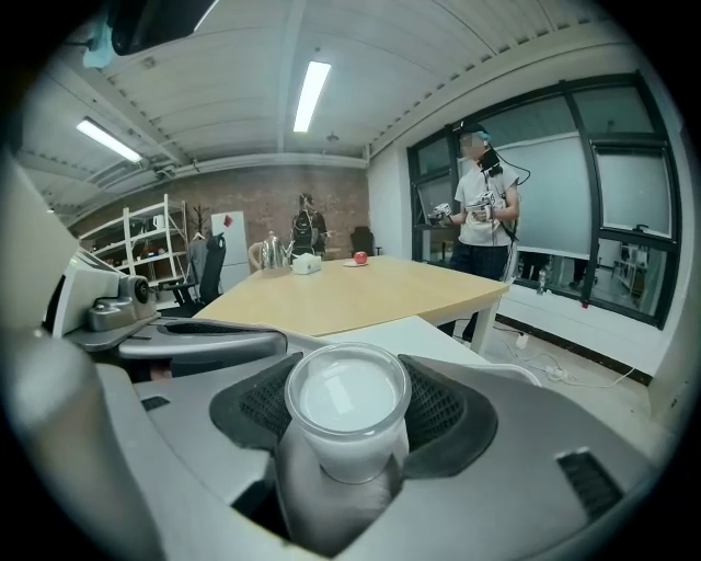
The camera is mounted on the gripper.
What's the camera's distance to the wooden table at 352,288? The depth is 0.54 m.
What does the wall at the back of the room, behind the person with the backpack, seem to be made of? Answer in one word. Brick
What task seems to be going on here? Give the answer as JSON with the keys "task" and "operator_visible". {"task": "a person wearing a headset and holding controllers seems to be teleoperating a robot to handle a cup", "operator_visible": true}
Let me know the depth of point 440,259. The camera is 2.51 m from point 440,259.
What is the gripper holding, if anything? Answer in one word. Cup
Could you figure out which of point 294,136 and point 501,284 is farther away? Point 294,136 is the farther one.
